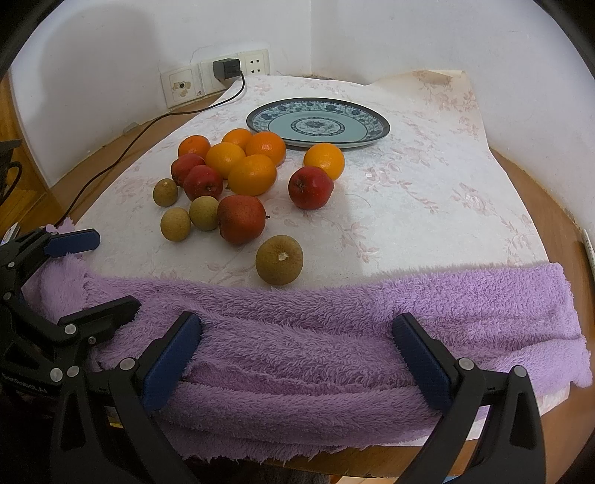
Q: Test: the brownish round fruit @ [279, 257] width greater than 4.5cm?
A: no
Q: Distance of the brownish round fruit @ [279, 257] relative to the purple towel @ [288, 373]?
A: 5.6cm
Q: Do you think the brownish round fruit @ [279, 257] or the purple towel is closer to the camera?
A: the purple towel
